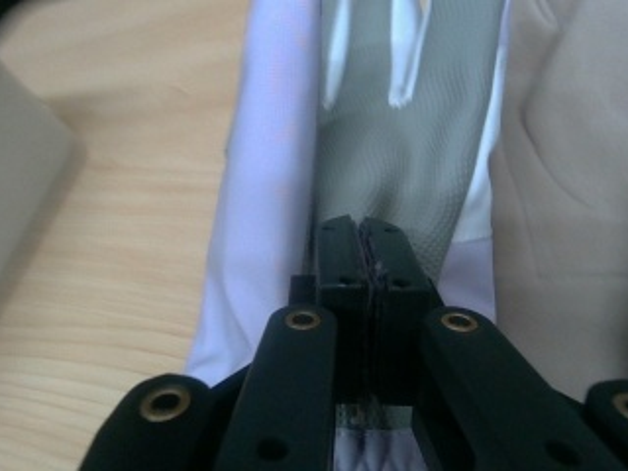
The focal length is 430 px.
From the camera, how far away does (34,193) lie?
0.247 metres

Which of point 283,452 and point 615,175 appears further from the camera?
point 615,175

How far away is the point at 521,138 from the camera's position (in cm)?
17.1

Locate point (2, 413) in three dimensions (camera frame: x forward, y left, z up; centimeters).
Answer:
(19.4, 14.2, -8.1)

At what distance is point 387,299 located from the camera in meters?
0.073

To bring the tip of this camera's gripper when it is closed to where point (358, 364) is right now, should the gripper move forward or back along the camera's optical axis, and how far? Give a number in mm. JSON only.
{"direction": "back", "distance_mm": 33}

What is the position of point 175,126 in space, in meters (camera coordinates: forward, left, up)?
(0.259, 0.084, 0.066)

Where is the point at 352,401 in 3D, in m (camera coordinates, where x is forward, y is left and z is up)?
(0.080, -0.007, -0.031)

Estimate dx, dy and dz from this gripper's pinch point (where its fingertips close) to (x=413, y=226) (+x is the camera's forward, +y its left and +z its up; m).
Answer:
(0.019, -0.022, 0.009)

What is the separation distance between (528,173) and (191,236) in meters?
0.151

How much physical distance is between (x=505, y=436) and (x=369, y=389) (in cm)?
3.6

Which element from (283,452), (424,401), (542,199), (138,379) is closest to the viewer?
(283,452)

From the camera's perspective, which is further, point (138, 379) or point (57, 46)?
point (57, 46)

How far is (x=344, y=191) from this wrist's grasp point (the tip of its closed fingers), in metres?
0.040

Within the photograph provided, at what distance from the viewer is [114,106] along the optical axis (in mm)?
296

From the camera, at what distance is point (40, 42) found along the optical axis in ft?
1.331

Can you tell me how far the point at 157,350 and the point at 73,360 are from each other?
0.047 metres

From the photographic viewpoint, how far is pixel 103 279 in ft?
0.703

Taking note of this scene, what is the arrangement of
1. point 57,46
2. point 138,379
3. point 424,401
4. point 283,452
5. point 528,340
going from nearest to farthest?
point 283,452, point 424,401, point 528,340, point 138,379, point 57,46

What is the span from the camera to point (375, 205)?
14.0cm

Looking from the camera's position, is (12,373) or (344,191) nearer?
(344,191)

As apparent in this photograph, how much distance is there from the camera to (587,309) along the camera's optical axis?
13.2cm

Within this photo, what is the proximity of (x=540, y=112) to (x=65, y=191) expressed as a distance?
26.4cm

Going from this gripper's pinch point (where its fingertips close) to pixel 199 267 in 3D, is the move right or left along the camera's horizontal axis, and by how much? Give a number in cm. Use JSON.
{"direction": "left", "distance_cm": 6.1}

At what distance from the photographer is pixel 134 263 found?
8.36 inches

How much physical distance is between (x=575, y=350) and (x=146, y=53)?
328 millimetres

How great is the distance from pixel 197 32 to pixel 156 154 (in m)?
0.115
